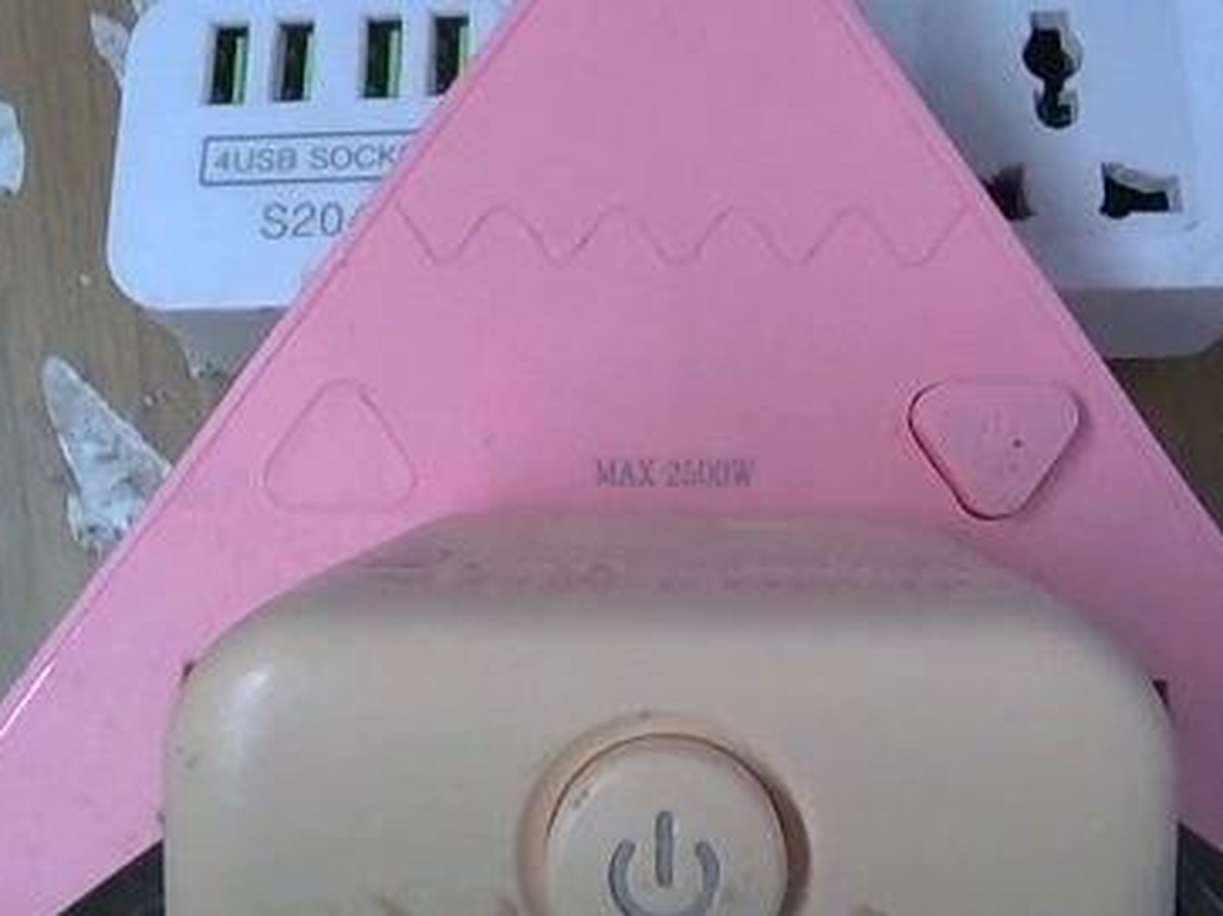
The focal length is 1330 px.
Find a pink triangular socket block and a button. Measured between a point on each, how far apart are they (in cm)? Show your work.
Pink triangular socket block: pixel (687, 248), depth: about 13.2 cm
Button: pixel (663, 870), depth: about 7.0 cm
Gap in the image plane: about 4.2 cm
Depth gap = 13.2 - 7.0 = 6.2 cm
Straight-line distance = sqrt(gap in the image plane^2 + depth gap^2) = sqrt(4.2^2 + 6.2^2) = 7.5 cm
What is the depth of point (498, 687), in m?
0.072
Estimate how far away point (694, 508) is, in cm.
13.2
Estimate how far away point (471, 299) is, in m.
0.132
